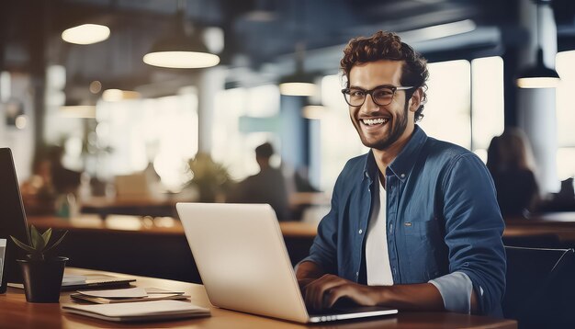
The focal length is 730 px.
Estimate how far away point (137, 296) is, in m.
2.008
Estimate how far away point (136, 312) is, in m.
1.713
